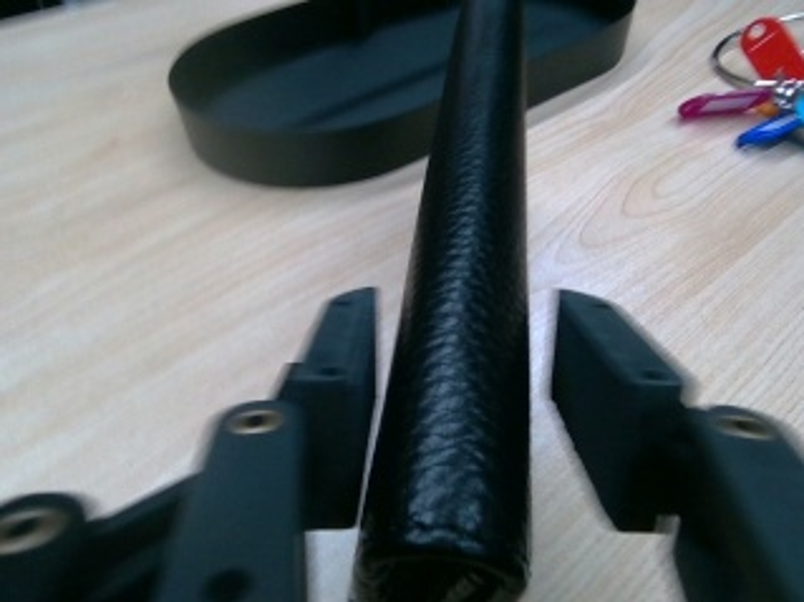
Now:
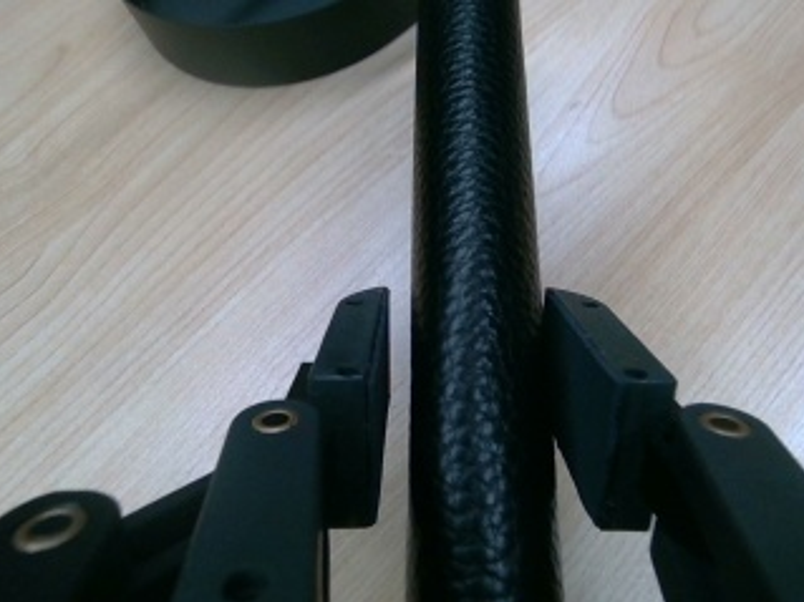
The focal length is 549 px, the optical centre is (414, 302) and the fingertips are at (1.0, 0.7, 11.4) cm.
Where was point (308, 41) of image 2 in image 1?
[327, 154]
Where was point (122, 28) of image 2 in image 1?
[169, 134]
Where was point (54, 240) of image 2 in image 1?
[50, 281]
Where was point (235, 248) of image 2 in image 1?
[218, 306]
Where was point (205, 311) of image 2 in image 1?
[176, 355]
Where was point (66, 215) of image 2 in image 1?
[69, 262]
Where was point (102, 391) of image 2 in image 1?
[46, 417]
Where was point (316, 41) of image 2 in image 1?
[334, 156]
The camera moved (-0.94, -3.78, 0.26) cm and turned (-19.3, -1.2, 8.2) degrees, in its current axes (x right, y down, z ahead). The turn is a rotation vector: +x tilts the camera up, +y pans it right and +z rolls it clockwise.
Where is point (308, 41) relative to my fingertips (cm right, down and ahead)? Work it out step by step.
Same point in image 1: (327, 154)
Lens distortion: small
With the camera's turn undone = (327, 154) rotated by (19.3, 1.2, -8.2) degrees = (287, -55)
Shift in y = -55 − 41 = -96 px
Pixels from centre = -55 − 302 = -357 px
Depth = (focal length × move down − pixels from centre × move ahead) ÷ shift = (549 × (-3.78) − (-357) × 0.26) ÷ (-96) = (-2075.22 − (-92.82)) ÷ (-96) = -1982.4 ÷ (-96) = 20.7 cm
Right of the camera = (x − centre x) × depth ÷ focal length = (308 − 414) × 20.7 ÷ 549 = -4.0 cm
Down from the camera = (y − centre y) × depth ÷ focal length = (41 − 302) × 20.7 ÷ 549 = -9.8 cm
Offset = (right, down, depth) − fingertips = (-4.0, -9.8, 20.7) − (1.0, 0.7, 11.4) = (-5.0, -10.5, 9.3) cm
If I closed now, would that point be between the fingertips? no
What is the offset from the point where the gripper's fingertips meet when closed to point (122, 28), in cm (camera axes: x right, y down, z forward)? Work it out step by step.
Same point in image 1: (169, 134)
Lens distortion: small
With the camera's turn undone = (169, 134) rotated by (19.3, 1.2, -8.2) degrees = (103, -51)
Shift in y = -51 − 28 = -79 px
Pixels from centre = -51 − 302 = -353 px
Depth = (focal length × move down − pixels from centre × move ahead) ÷ shift = (549 × (-3.78) − (-353) × 0.26) ÷ (-79) = (-2075.22 − (-91.78)) ÷ (-79) = -1983.44 ÷ (-79) = 25.1 cm
Right of the camera ≈ -13.5 cm
Down from the camera ≈ -12.6 cm
Offset = (right, down, depth) − fingertips = (-13.5, -12.6, 25.1) − (1.0, 0.7, 11.4) = (-14.5, -13.3, 13.7) cm
If I closed now, would that point be between the fingertips? no
